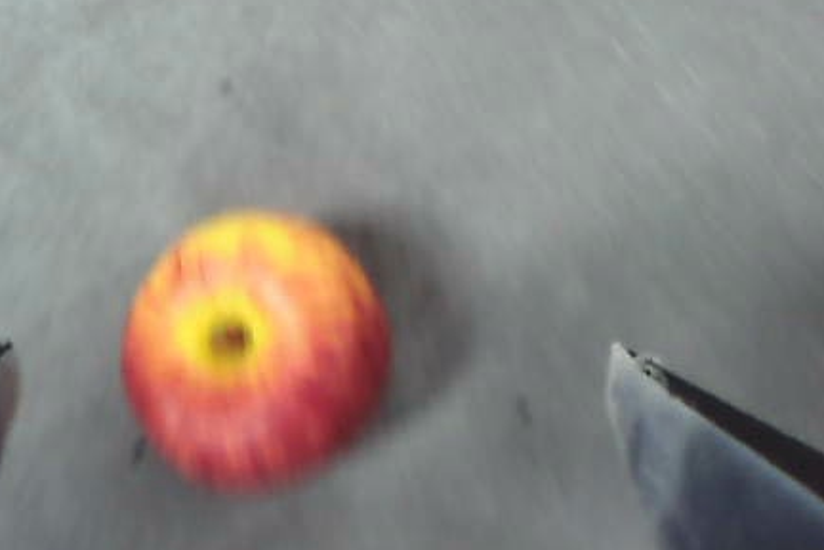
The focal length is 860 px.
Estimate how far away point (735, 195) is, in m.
0.261
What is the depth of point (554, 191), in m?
0.270
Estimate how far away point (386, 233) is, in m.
0.275
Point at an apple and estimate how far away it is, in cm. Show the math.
Pixel: (256, 333)
Endpoints: (147, 434), (360, 264)
Apparent span = sqrt((360 - 147)^2 + (434 - 264)^2) = 273 px
Physical span: about 6.9 cm
Depth = focal length * physical span / apparent span = 860 * 6.9 / 273 = 21.7 cm
